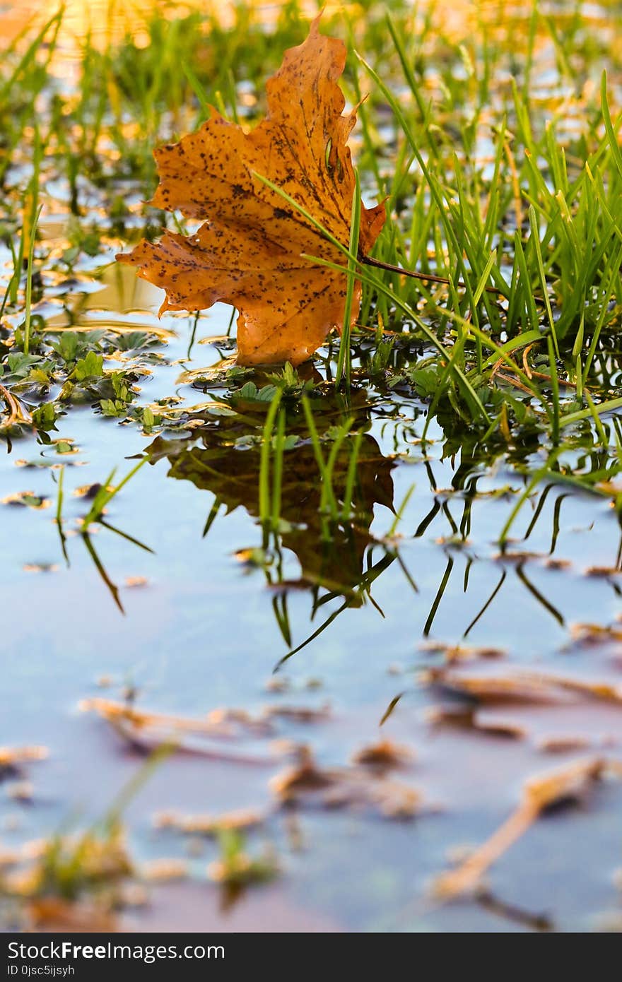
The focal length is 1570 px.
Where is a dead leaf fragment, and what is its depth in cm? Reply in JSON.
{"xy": [261, 218], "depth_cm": 51.9}
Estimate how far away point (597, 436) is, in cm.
48.5
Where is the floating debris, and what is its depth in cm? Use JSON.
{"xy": [208, 822], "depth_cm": 34.8}
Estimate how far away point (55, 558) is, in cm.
42.9
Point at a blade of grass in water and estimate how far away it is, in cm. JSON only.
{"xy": [349, 292], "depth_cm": 50.3}
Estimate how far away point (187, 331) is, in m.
0.589
